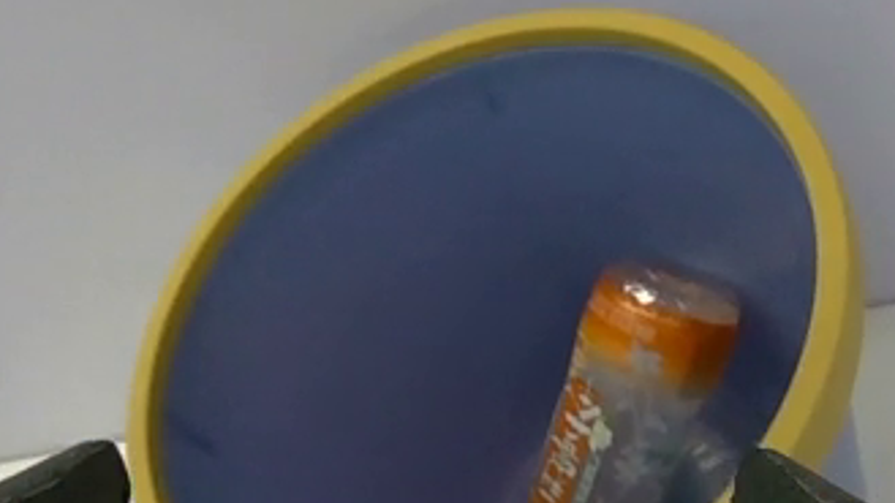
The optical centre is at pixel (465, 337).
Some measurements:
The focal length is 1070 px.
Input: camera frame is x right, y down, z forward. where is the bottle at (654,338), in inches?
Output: (3.0, 0.0, 16.9)
